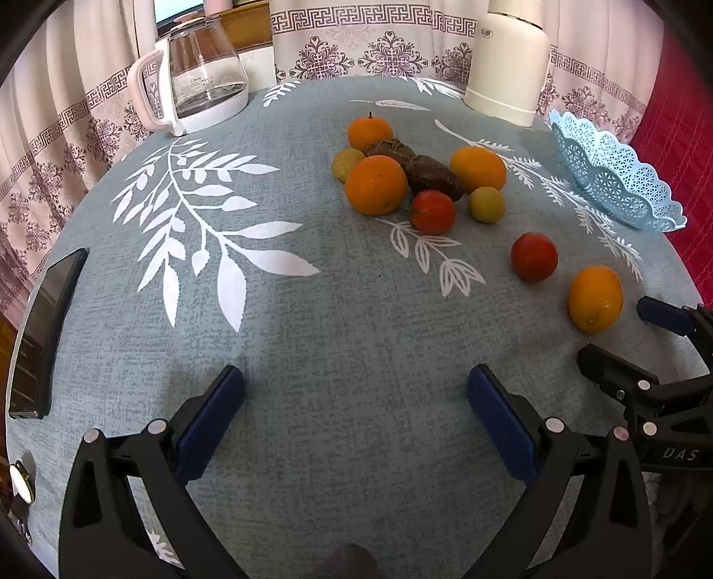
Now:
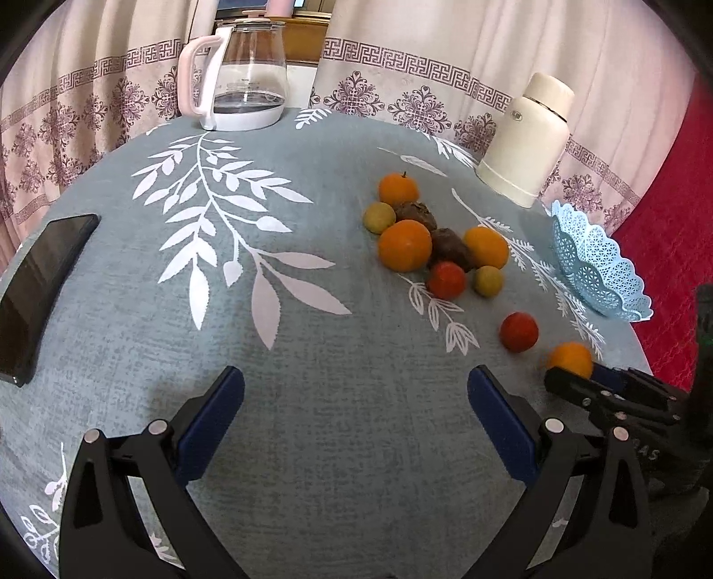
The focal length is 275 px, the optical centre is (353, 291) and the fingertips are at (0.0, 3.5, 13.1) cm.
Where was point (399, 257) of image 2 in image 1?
[368, 198]
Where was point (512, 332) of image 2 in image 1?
[525, 260]
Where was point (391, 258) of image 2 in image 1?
[360, 202]
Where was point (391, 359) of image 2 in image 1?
[371, 317]
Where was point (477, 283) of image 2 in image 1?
[472, 208]
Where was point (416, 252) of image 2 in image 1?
[386, 188]
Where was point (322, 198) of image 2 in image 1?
[289, 163]
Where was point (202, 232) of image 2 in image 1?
[172, 232]
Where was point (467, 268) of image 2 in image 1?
[456, 195]
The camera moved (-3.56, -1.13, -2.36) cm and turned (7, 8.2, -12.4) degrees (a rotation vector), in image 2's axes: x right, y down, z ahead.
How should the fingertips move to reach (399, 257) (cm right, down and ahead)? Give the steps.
Match in image 1: (368, 198)
Lens distortion: small
With the camera's turn undone = (368, 198) rotated by (-7, -8.2, 12.4) degrees = (344, 235)
Shift in x = 344 − 399 = -55 px
Pixels from centre = 344 − 353 = -9 px
Depth = (focal length × move right − pixels from centre × move ahead) ÷ shift = (275 × (-3.56) − (-9) × (-2.36)) ÷ (-55) = (-979 − 21.24) ÷ (-55) = -1000.24 ÷ (-55) = 18.2 cm
Right of the camera = (x − centre x) × depth ÷ focal length = (399 − 353) × 18.2 ÷ 275 = 3.0 cm
Down from the camera = (y − centre y) × depth ÷ focal length = (257 − 291) × 18.2 ÷ 275 = -2.3 cm
Offset = (right, down, depth) − fingertips = (3.0, -2.3, 18.2) − (0.0, 3.5, 13.1) = (3.0, -5.8, 5.1) cm
Between the fingers? no
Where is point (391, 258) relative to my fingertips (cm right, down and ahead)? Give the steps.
Match in image 1: (360, 202)
Lens distortion: small
With the camera's turn undone = (360, 202) rotated by (-7, -8.2, 12.4) degrees = (336, 237)
Shift in x = 336 − 391 = -55 px
Pixels from centre = 336 − 353 = -17 px
Depth = (focal length × move right − pixels from centre × move ahead) ÷ shift = (275 × (-3.56) − (-17) × (-2.36)) ÷ (-55) = (-979 − 40.12) ÷ (-55) = -1019.12 ÷ (-55) = 18.5 cm
Right of the camera = (x − centre x) × depth ÷ focal length = (391 − 353) × 18.5 ÷ 275 = 2.6 cm
Down from the camera = (y − centre y) × depth ÷ focal length = (258 − 291) × 18.5 ÷ 275 = -2.2 cm
Offset = (right, down, depth) − fingertips = (2.6, -2.2, 18.5) − (0.0, 3.5, 13.1) = (2.6, -5.7, 5.4) cm
Between the fingers? no
